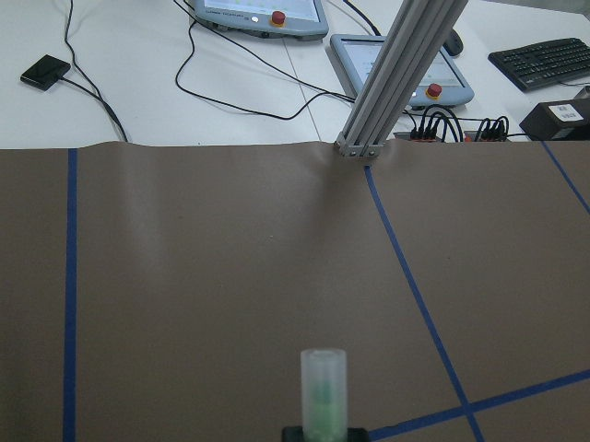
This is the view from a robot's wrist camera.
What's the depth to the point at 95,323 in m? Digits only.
0.434
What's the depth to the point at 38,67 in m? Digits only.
0.727
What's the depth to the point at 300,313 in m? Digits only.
0.495
